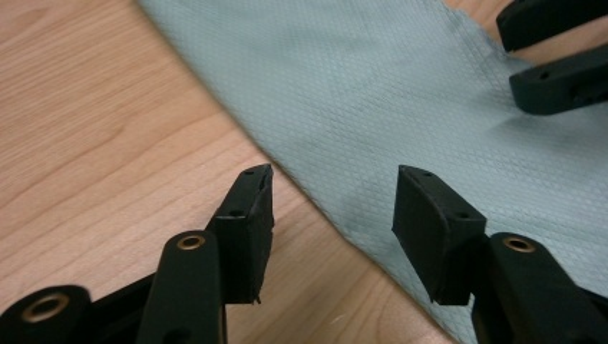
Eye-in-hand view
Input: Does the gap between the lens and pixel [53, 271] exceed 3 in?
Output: Yes.
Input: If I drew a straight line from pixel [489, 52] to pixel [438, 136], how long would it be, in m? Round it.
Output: Approximately 0.06 m.
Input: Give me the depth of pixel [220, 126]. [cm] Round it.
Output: Approximately 14 cm.
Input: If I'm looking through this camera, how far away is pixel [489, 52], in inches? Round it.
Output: Approximately 6 in.
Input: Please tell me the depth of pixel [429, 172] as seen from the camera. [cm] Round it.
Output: Approximately 9 cm.
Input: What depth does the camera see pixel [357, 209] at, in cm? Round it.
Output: Approximately 12 cm.
